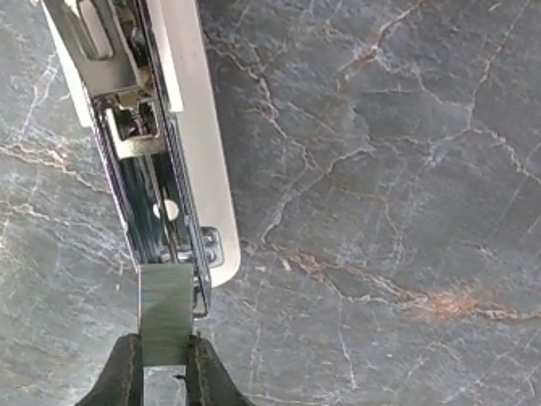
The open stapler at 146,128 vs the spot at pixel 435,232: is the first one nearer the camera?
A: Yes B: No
A
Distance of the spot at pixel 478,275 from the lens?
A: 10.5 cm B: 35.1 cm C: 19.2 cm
C
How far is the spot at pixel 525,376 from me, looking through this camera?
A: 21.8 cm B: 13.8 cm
A
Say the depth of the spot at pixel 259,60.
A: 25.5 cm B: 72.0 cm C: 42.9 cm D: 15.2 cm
D
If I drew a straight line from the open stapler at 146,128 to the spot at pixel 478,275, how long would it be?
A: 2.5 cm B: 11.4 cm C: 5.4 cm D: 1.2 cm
B
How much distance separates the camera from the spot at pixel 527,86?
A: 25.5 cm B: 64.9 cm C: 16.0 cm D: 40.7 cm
C
